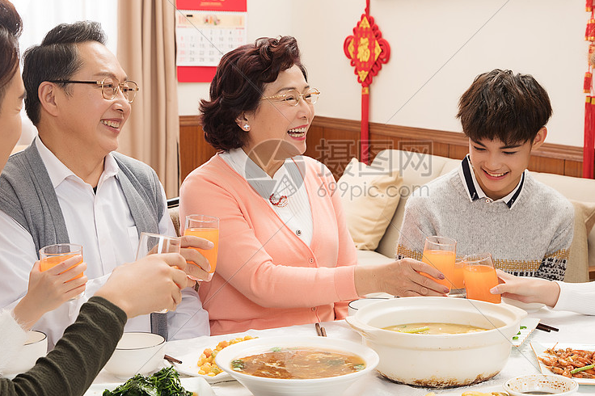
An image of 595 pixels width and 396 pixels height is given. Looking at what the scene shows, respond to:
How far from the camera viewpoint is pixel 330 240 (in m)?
2.17

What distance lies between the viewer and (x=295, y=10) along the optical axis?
5.39 m

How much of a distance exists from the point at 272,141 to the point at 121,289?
104cm

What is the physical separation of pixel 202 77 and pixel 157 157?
0.63 m

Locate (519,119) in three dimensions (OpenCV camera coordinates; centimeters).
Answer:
(61, -22, 208)

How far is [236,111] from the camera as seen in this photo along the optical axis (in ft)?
7.14

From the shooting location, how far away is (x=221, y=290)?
2.03 m

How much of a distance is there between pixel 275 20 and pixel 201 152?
1.07m

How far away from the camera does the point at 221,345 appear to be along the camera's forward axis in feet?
4.95

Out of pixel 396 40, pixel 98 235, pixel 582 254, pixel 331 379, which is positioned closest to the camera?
pixel 331 379

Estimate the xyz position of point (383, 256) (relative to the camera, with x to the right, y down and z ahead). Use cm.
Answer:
(44, 30, 389)

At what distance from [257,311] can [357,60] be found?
10.0 ft

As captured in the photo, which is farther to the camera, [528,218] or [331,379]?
[528,218]

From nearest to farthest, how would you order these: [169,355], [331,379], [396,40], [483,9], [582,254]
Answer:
[331,379], [169,355], [582,254], [483,9], [396,40]

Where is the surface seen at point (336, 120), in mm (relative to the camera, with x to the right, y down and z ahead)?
(262, -516, 5087)

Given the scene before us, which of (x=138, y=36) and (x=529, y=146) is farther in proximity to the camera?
(x=138, y=36)

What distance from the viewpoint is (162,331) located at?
6.51ft

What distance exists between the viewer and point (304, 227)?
2.15 m

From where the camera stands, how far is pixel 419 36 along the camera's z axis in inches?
168

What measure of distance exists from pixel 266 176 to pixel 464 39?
7.02 ft

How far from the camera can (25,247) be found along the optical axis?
178cm

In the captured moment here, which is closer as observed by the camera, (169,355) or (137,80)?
(169,355)

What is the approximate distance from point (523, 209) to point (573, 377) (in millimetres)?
948
